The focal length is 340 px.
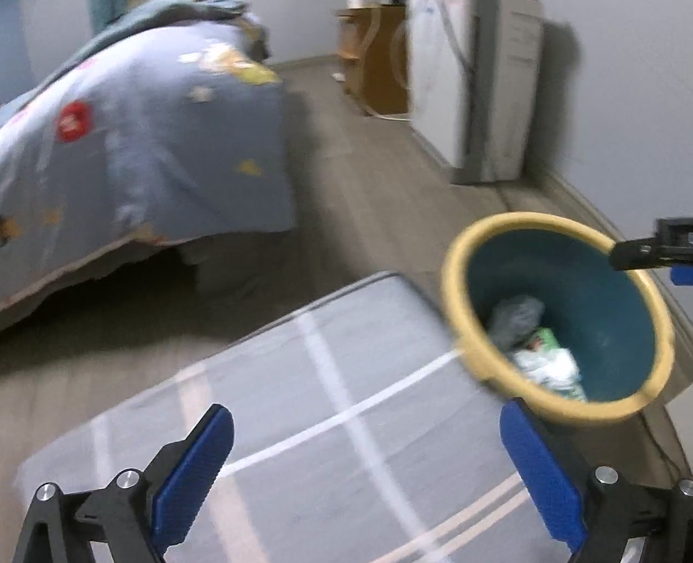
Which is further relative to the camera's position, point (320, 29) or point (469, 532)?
point (320, 29)

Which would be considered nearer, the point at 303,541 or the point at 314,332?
the point at 303,541

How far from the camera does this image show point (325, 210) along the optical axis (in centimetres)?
85.2

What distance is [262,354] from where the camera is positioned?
11.92 inches

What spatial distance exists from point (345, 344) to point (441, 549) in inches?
7.51

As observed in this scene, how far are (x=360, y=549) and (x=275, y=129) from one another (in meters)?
0.506

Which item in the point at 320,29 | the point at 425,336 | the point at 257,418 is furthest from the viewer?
the point at 320,29

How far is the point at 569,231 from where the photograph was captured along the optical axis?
34.4 cm

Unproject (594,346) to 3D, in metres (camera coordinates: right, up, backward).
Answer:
(0.332, -0.080, -0.362)

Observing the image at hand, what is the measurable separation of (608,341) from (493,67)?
0.679m

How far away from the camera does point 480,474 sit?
20.6 cm

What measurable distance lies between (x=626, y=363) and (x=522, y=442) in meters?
0.336

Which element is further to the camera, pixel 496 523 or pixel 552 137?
pixel 552 137

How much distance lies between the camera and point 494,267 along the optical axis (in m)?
0.377

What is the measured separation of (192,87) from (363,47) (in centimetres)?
100.6

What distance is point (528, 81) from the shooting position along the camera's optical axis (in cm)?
68.1

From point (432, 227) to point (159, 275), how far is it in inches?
26.33

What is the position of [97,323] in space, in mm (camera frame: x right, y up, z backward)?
(-613, -85, -669)

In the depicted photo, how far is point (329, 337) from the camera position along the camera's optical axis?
0.307m

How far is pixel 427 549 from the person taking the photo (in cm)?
17.5

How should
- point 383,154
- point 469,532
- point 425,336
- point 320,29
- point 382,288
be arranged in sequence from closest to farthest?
point 469,532 → point 425,336 → point 382,288 → point 383,154 → point 320,29

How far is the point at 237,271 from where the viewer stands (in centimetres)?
64.6

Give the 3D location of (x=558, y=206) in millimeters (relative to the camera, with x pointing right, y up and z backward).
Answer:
(585, 224, -806)
